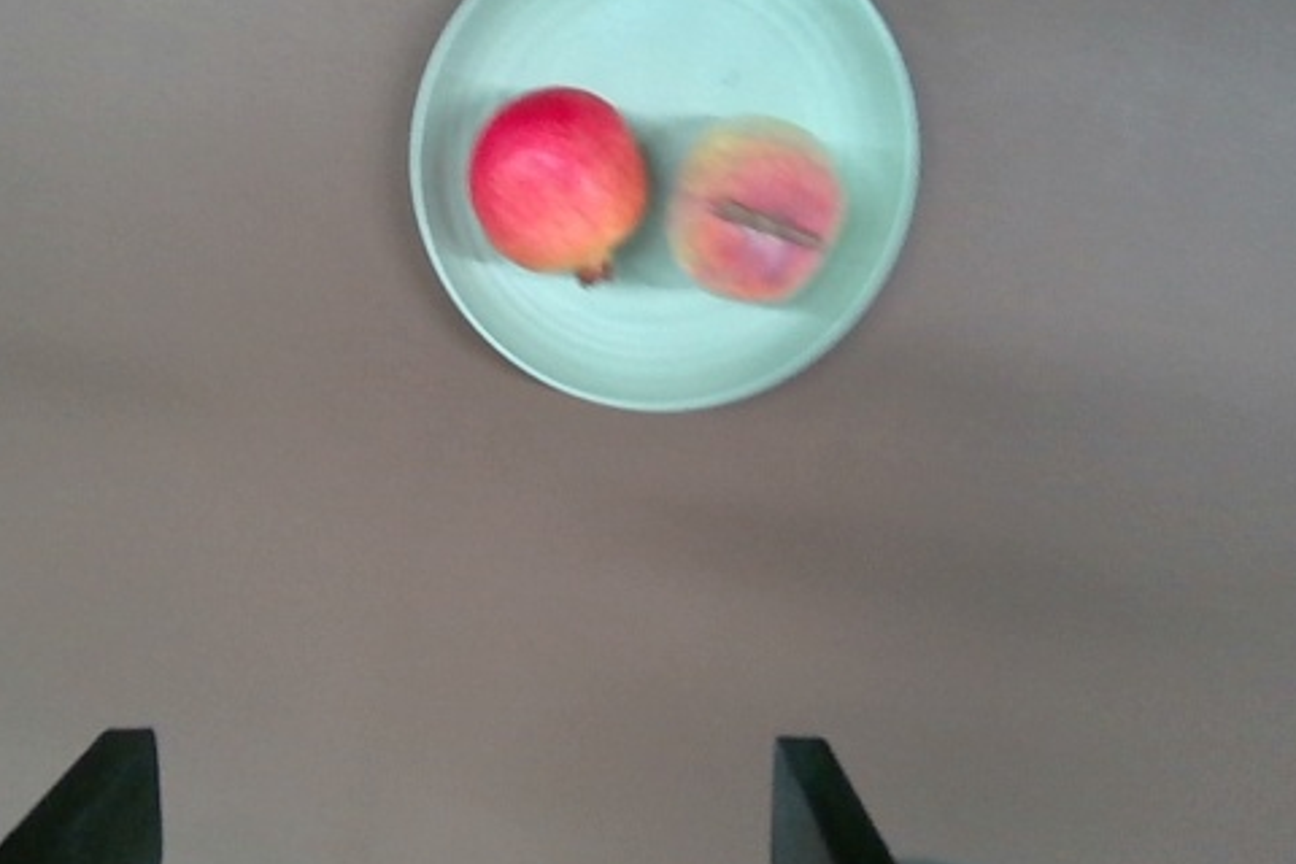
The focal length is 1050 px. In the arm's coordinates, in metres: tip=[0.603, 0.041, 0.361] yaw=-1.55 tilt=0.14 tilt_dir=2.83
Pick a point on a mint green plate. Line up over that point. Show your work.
Mint green plate: at (695, 12)
Where the gripper would land: (545, 327)
Offset right in the image: about 0.070 m
Offset up in the image: about 0.144 m
Image right, in the arm's axes = (cos(yaw), sin(yaw)) = (cos(-1.55), sin(-1.55)) = (0.021, -1.000)
Image up, in the arm's axes = (-sin(yaw), cos(yaw)) = (1.000, 0.021)
Move = offset right * image right + offset up * image up = 0.070 * (0.021, -1.000) + 0.144 * (1.000, 0.021) = (0.145, -0.067) m
Goal = tip + move = (0.603, 0.041) + (0.145, -0.067) = (0.748, -0.026) m
Length of the move = sqrt(0.145^2 + (-0.067)^2) = 0.160 m
Lined up before moving (within 0.02 m)? 0.160 >= 0.02, so no
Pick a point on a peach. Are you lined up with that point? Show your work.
Peach: at (757, 206)
Where the gripper would land: (545, 327)
Offset right in the image: about 0.090 m
Offset up in the image: about 0.061 m
Image right, in the arm's axes = (cos(yaw), sin(yaw)) = (cos(-1.55), sin(-1.55)) = (0.021, -1.000)
Image up, in the arm's axes = (-sin(yaw), cos(yaw)) = (1.000, 0.021)
Move = offset right * image right + offset up * image up = 0.090 * (0.021, -1.000) + 0.061 * (1.000, 0.021) = (0.063, -0.089) m
Goal = tip + move = (0.603, 0.041) + (0.063, -0.089) = (0.666, -0.048) m
Length of the move = sqrt(0.063^2 + (-0.089)^2) = 0.109 m
Lined up (within 0.02 m)? 0.109 >= 0.02, so no
